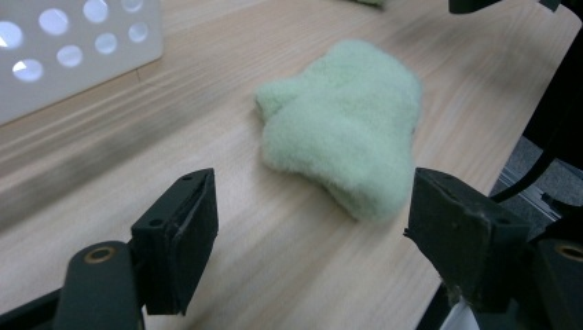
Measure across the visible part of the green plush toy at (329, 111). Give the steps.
Actual span: about 7.5 cm
Endpoints: (280, 81), (411, 160)
Span in pixels = sqrt((411 - 280)^2 + (160 - 81)^2) = 153 px
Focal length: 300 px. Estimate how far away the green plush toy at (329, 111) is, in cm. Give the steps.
Depth = focal length * actual span / span in pixels = 300 * 7.5 / 153 = 14.7 cm
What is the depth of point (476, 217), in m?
0.068
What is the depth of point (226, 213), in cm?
12.1
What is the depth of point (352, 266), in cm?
12.2
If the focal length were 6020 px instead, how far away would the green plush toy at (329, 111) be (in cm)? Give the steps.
Depth = focal length * actual span / span in pixels = 6020 * 7.5 / 153 = 295.1 cm
